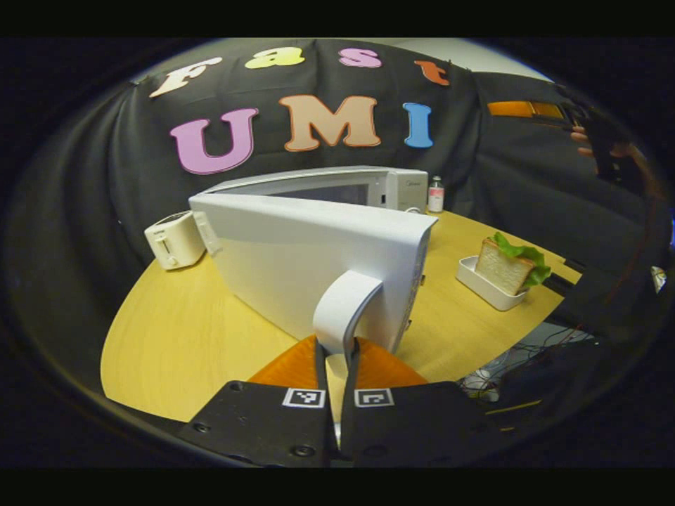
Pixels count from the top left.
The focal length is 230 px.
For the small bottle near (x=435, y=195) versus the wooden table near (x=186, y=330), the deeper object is the small bottle.
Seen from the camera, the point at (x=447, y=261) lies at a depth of 19.2 inches.
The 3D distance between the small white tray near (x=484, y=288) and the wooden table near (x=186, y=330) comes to 21.5 inches.
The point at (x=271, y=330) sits 12.7 inches from the camera.
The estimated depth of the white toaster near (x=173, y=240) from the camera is 19.2 inches.
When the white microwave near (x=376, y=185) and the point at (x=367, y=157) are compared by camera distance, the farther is the point at (x=367, y=157).
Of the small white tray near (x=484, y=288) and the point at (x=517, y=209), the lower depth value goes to the small white tray near (x=484, y=288).
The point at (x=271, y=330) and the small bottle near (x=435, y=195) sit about 32.4 inches from each other.
